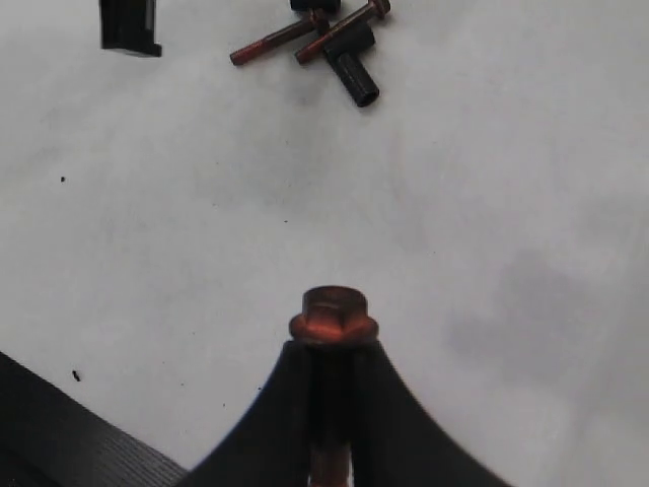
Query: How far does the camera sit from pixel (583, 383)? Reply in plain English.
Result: From the lens, pixel (583, 383) is about 29.1 cm away.
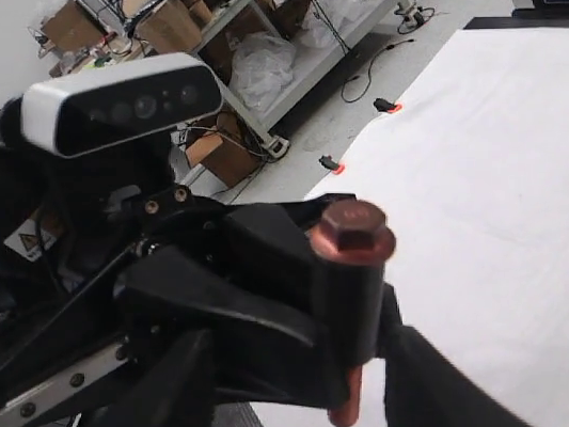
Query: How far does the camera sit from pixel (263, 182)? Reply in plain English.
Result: From the lens, pixel (263, 182) is about 262.8 cm away.
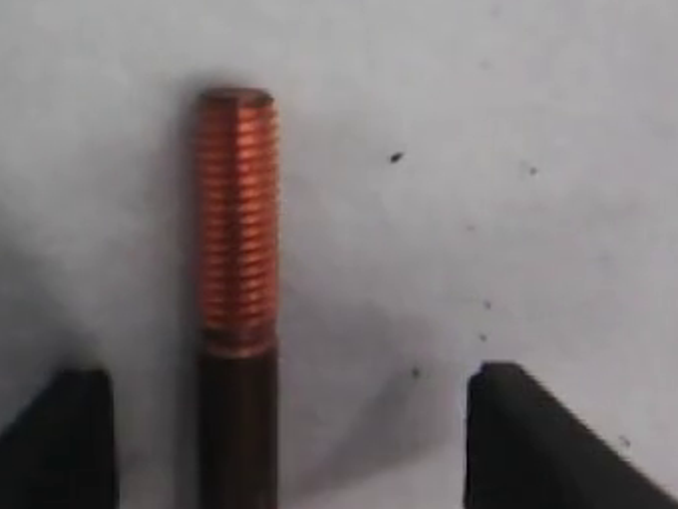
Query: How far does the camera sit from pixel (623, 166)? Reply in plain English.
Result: From the lens, pixel (623, 166) is about 12.5 cm away.
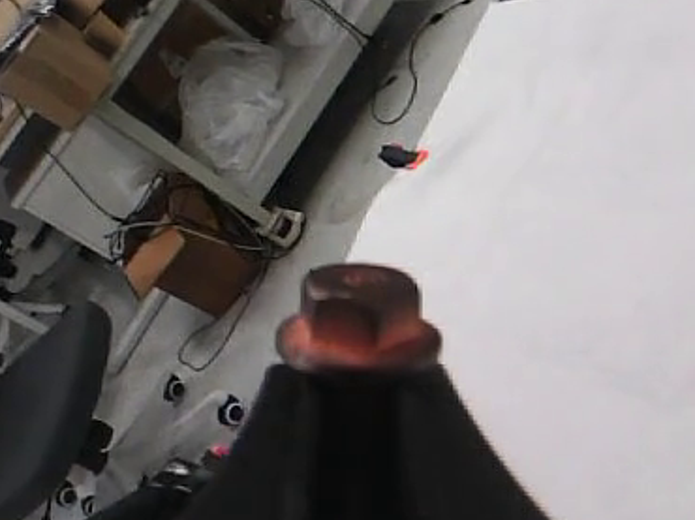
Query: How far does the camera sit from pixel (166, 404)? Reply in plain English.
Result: From the lens, pixel (166, 404) is about 275.0 cm away.
